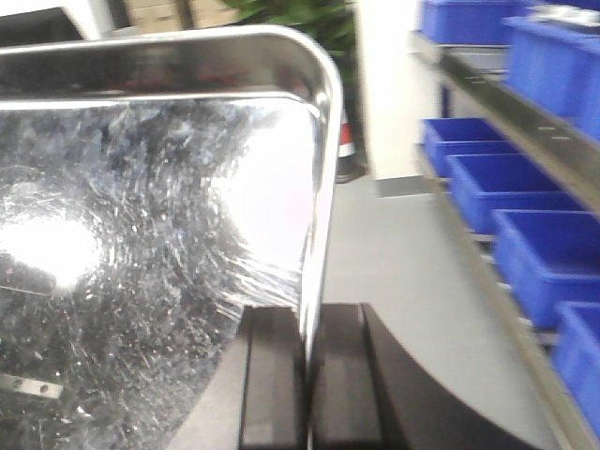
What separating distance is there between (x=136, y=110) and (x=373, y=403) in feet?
0.569

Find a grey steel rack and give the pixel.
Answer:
[525,112]

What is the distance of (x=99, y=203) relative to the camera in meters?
0.199

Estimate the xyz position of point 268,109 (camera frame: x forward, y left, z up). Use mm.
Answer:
(196, 13, 42)

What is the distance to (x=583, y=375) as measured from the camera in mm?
889

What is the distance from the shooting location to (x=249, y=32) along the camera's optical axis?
17.4cm

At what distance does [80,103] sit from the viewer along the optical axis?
21.9 cm

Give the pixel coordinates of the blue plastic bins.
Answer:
(539, 258)

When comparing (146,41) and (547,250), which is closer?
(146,41)

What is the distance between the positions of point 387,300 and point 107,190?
1603 mm

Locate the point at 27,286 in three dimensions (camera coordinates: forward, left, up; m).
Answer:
(0.192, 0.112, -0.032)

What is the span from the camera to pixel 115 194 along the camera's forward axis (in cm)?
19.9

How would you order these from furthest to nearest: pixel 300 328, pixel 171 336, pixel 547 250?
1. pixel 547 250
2. pixel 171 336
3. pixel 300 328

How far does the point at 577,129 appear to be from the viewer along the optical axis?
2.694ft

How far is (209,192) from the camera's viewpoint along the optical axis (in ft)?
0.620

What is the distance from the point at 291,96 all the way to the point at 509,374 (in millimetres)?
1446

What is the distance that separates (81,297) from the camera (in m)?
0.185

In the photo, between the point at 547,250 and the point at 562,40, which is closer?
the point at 562,40

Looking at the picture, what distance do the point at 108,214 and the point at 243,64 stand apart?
8.4 cm
